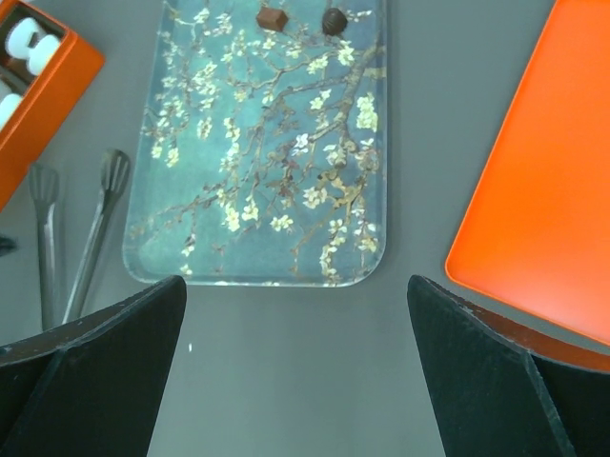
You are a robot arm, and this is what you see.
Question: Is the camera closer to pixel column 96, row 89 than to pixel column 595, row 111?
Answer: No.

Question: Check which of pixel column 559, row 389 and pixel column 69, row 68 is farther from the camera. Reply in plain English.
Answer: Pixel column 69, row 68 is further.

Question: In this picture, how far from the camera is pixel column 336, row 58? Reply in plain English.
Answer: 422mm from the camera.

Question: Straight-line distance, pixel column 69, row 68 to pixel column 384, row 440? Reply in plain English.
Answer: Roughly 619mm in a straight line.

